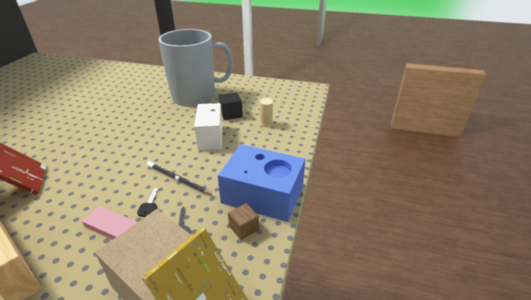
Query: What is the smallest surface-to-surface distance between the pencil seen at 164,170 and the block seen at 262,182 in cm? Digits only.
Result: 1.0
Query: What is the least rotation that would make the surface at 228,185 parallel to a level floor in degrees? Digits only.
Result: 90
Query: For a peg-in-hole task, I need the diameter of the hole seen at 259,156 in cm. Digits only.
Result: 1.3
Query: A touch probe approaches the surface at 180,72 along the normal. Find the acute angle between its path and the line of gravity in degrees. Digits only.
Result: 89
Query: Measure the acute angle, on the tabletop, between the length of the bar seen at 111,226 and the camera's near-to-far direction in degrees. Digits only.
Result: 65
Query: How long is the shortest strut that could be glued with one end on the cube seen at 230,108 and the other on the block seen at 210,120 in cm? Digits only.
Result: 1.8
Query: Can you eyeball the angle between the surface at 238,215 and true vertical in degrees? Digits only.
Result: 90
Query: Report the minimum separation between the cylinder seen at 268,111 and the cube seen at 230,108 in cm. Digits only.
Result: 3.7
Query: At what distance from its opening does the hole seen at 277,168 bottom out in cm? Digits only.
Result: 1.0
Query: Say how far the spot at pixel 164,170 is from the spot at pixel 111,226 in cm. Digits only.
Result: 11.3
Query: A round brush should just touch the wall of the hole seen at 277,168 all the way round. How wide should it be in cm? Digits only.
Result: 3.6
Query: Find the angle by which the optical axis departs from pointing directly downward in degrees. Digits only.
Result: 53
